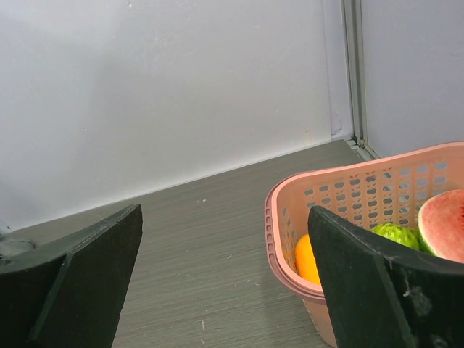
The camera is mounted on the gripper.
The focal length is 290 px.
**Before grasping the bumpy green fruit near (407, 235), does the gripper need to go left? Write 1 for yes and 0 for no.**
0

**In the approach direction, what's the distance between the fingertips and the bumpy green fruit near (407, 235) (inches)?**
3.9 inches.

